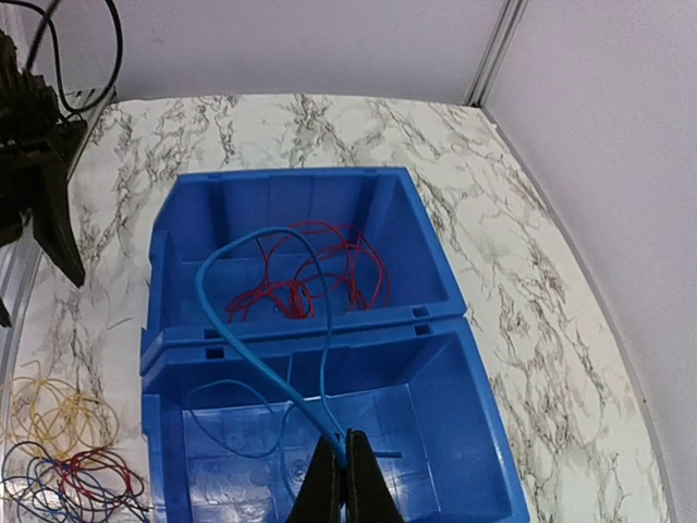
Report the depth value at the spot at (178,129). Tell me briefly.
0.506 m, roughly.
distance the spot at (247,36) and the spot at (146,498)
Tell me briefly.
Around 0.659 m.
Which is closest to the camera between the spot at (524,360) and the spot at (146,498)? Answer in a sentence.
That's the spot at (146,498).
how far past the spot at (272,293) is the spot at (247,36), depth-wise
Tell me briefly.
0.193 m farther.
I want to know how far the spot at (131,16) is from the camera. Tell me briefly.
0.472 m or so.
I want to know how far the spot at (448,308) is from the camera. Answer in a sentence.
I'd estimate 0.252 m.
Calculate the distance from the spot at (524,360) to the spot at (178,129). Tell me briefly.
About 0.556 m.
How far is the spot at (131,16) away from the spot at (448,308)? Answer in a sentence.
It's about 0.649 m.
